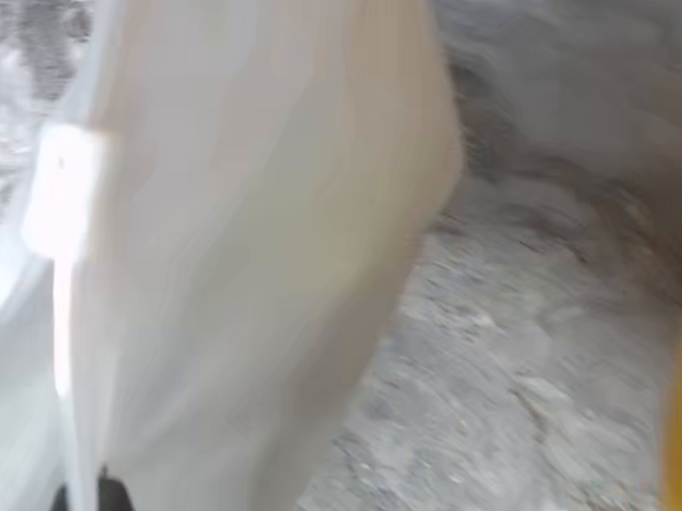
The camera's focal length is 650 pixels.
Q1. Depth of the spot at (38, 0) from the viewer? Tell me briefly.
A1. The depth of the spot at (38, 0) is 353 millimeters.

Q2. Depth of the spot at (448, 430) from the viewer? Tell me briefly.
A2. The depth of the spot at (448, 430) is 277 millimeters.

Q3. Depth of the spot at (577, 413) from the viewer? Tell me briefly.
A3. The depth of the spot at (577, 413) is 274 millimeters.

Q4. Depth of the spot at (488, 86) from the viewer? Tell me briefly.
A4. The depth of the spot at (488, 86) is 302 millimeters.

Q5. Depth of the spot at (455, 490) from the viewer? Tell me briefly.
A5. The depth of the spot at (455, 490) is 273 millimeters.

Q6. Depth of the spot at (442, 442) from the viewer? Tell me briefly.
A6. The depth of the spot at (442, 442) is 277 millimeters.

